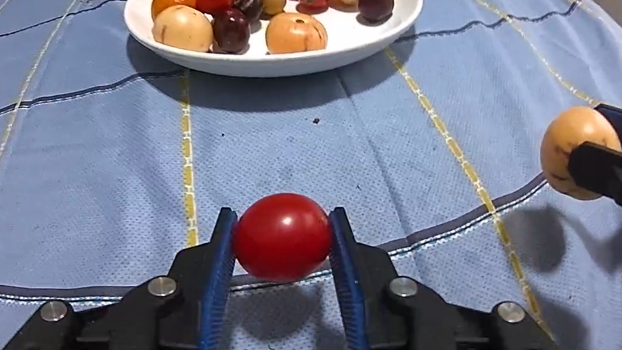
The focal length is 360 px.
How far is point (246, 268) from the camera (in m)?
0.107
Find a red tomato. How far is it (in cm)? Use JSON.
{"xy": [281, 240], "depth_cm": 10.2}
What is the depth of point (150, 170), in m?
0.202
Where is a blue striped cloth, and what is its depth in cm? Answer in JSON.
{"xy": [98, 157], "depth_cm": 21.1}
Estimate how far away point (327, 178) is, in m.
0.194
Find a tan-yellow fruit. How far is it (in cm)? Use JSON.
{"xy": [578, 126], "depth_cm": 11.2}
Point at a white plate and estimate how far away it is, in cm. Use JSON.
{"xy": [353, 46], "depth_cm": 21.2}
